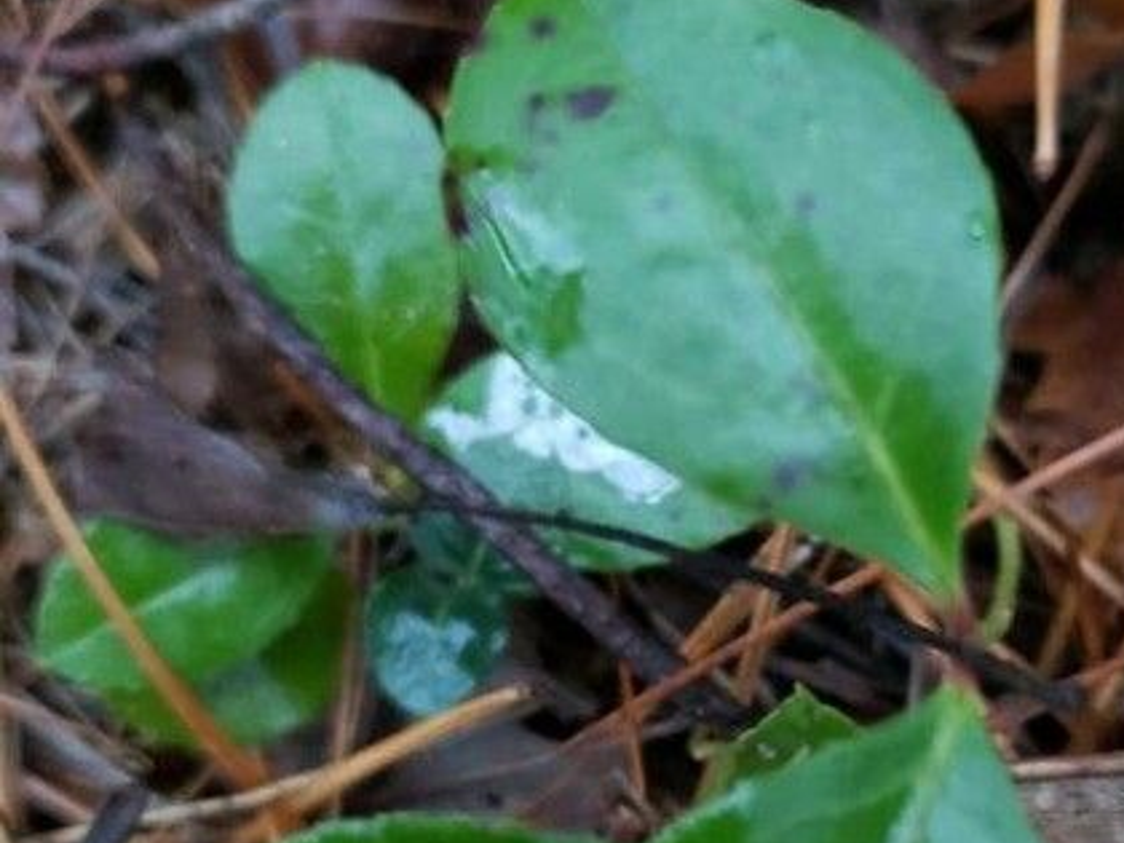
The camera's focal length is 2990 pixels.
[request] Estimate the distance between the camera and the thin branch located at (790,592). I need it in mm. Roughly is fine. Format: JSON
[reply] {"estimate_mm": 182}
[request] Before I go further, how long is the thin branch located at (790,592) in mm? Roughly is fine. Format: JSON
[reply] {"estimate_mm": 43}
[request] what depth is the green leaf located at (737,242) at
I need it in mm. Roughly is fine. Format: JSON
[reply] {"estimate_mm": 167}
